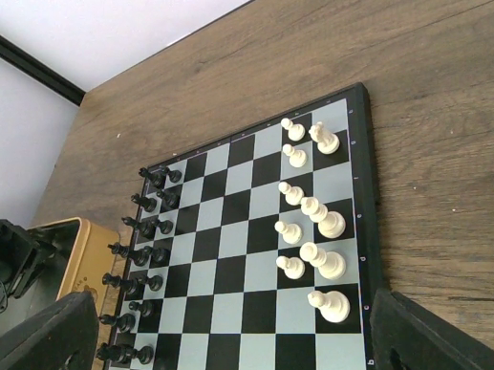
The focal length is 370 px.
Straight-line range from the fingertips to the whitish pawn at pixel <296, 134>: twenty-six centimetres.
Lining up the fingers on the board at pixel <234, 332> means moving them zero centimetres to the right and sixteen centimetres down.
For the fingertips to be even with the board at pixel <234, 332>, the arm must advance fourteen centimetres.
